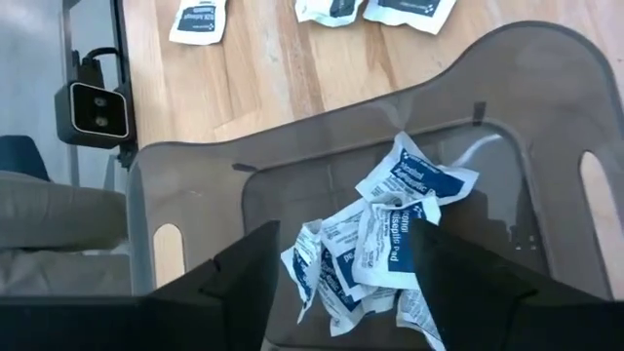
Tell me the distance between the camera and the small white packet located at [198, 27]. Answer in a sentence.
I'd say 25.5 centimetres.
Please give the horizontal and the vertical move that line up the jaws with the small white packet located at [198, 27]. Answer in a sentence.
Translate 10.3 centimetres left and 8.1 centimetres up.
